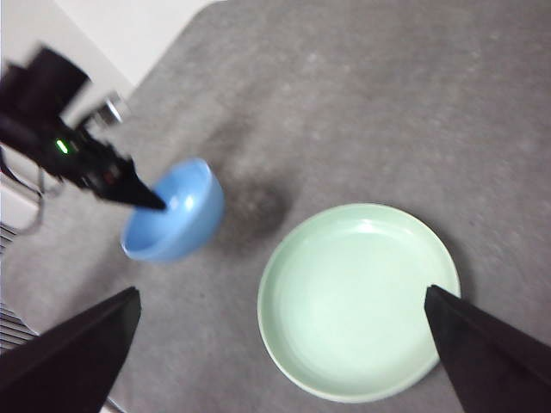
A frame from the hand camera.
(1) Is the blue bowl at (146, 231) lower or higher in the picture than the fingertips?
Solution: higher
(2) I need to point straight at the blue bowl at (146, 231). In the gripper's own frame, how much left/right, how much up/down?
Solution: 17.2 centimetres to the left, then 13.8 centimetres down
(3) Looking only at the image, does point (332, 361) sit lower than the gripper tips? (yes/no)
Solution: yes
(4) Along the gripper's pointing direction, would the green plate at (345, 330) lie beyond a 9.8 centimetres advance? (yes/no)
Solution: yes
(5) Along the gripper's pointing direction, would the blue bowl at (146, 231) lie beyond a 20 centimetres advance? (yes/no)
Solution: yes
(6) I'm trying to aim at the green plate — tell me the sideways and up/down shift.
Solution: 6.2 centimetres to the right, then 18.3 centimetres down
